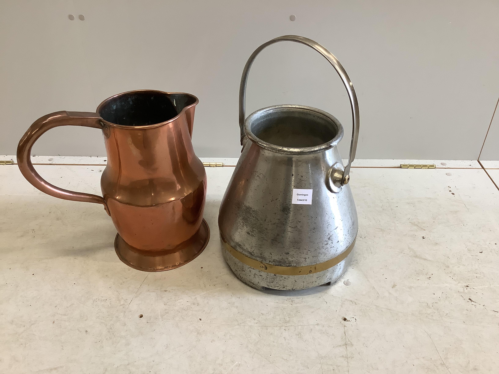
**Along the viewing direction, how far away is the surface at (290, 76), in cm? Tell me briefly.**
It's roughly 116.7 cm from the lens.

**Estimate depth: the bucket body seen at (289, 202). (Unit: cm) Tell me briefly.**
Its depth is about 79.7 cm.

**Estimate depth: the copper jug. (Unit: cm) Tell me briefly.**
Around 84.3 cm.

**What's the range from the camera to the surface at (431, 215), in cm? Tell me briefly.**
It's about 109.8 cm away.

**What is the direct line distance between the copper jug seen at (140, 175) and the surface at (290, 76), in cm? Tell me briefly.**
I'd say 49.4 cm.

